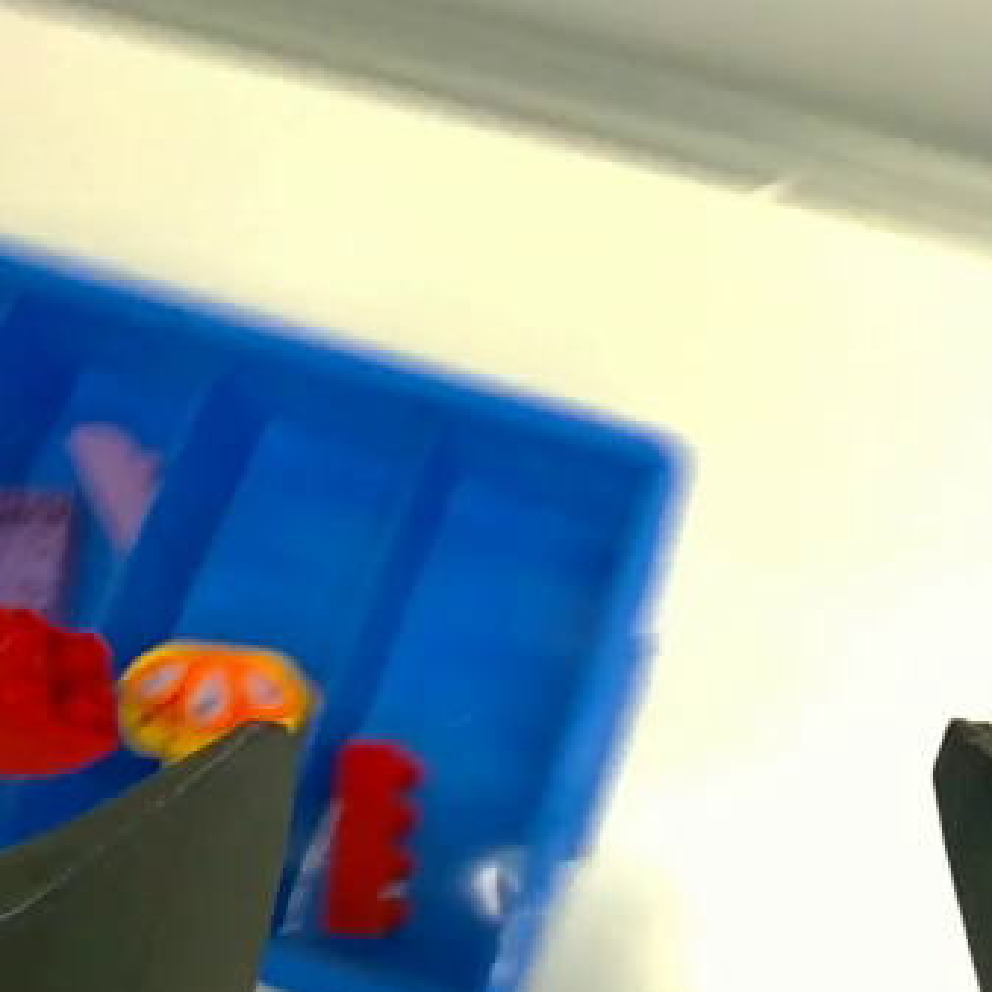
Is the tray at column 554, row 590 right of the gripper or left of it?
left
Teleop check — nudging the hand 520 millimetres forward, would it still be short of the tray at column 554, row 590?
no
